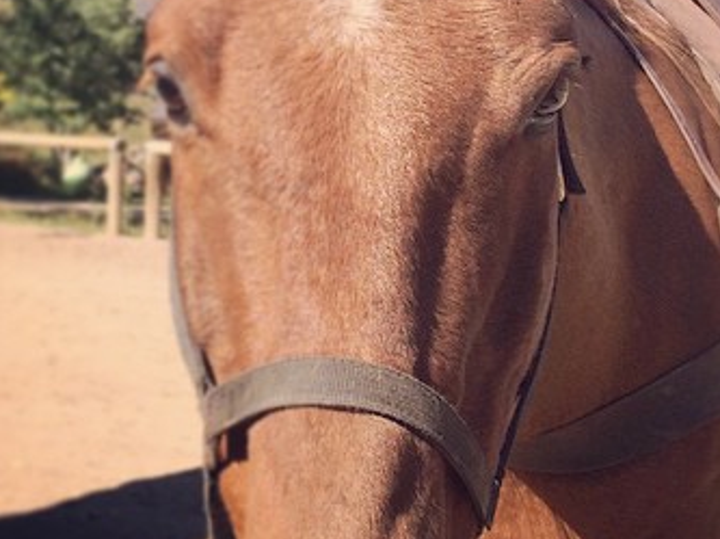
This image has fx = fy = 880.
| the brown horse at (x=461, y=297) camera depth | 58.1 cm |
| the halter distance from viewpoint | 52.6 cm |
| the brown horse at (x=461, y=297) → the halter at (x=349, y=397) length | 10.5 cm |
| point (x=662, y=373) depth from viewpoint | 85.5 cm |
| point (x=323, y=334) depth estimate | 54.1 cm |
